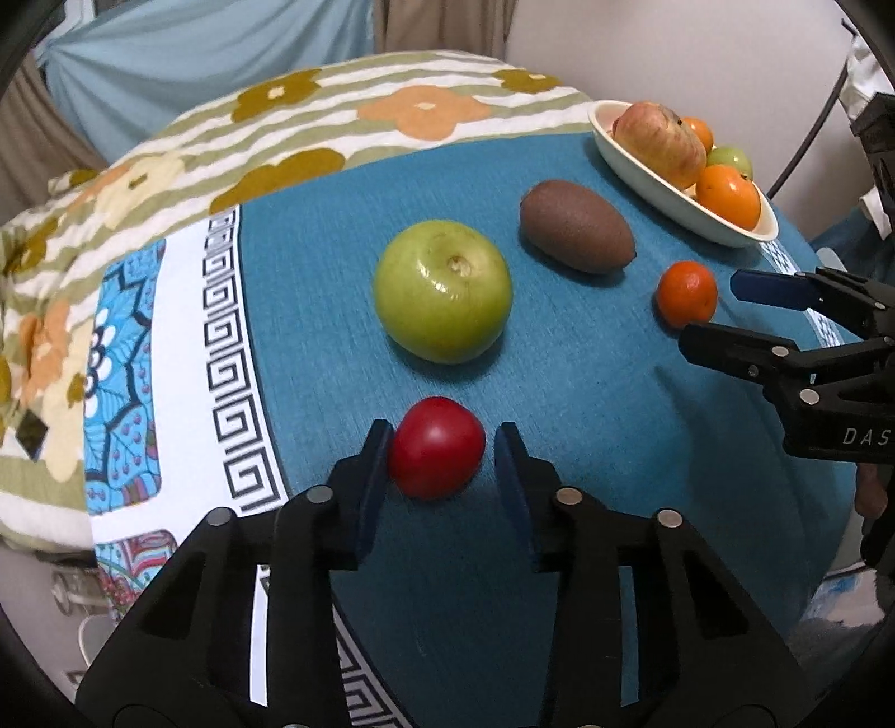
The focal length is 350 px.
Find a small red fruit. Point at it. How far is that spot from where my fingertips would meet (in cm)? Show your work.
Where the fingertips would meet: pixel (443, 433), depth ~ 13.1 cm
Small red fruit: pixel (436, 446), depth ~ 10.2 cm
Forward = object depth - fingertip depth = 10.2 - 13.1 = -2.9 cm
Right of the fingertips ~ -0.2 cm
Down from the fingertips ~ -0.3 cm
Straight-line distance = sqrt(forward**2 + right**2 + down**2) = sqrt((-2.9)**2 + (-0.2)**2 + (-0.3)**2) = 2.9 cm
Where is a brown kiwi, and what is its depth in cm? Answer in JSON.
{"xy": [576, 225], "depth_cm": 14.8}
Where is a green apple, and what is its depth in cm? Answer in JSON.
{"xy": [443, 289], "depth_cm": 10.8}
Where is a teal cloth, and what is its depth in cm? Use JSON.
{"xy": [587, 425], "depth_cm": 13.3}
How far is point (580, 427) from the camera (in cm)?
13.3
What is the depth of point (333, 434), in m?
0.127
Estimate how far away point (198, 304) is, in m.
0.152
